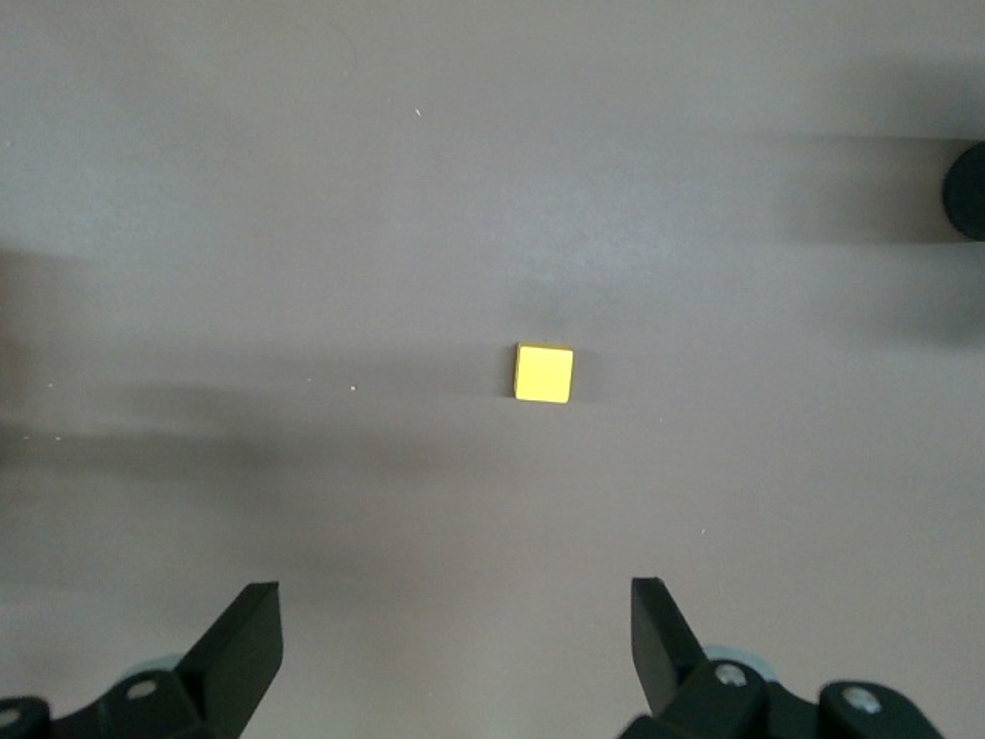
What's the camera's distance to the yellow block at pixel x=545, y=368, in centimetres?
55
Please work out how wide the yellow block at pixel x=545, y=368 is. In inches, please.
2
